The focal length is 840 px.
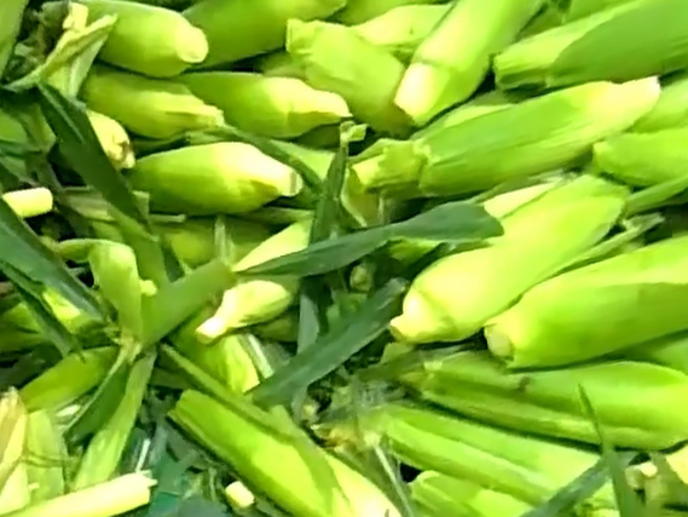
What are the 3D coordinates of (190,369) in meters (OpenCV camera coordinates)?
(-0.122, 0.089, 0.651)

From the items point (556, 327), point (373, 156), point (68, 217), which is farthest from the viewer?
point (68, 217)

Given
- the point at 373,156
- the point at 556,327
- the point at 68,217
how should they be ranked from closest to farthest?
the point at 556,327 < the point at 373,156 < the point at 68,217

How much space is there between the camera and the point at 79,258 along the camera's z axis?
653 mm

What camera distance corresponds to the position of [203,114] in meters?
0.73

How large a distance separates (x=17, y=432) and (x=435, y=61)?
0.44m

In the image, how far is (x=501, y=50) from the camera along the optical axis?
71.1 centimetres

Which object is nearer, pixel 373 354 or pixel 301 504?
pixel 301 504

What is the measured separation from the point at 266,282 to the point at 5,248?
18.9 centimetres

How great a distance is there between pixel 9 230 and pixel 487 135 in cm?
35.7

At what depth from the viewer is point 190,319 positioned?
2.135ft

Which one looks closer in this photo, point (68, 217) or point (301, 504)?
point (301, 504)

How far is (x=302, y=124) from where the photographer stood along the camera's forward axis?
0.71 metres

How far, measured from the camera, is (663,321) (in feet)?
1.91

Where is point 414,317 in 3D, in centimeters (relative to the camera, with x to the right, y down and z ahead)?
(4.8, 4.3, 59.4)

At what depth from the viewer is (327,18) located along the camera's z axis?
29.20 inches

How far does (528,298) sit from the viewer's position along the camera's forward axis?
582 millimetres

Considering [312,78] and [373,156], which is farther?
[312,78]

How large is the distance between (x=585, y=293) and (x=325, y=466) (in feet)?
0.69

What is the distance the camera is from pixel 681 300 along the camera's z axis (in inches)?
22.80

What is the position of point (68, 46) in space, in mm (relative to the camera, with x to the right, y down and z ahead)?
(-236, -179, 715)

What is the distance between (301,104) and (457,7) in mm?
146

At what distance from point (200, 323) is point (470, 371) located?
0.21m
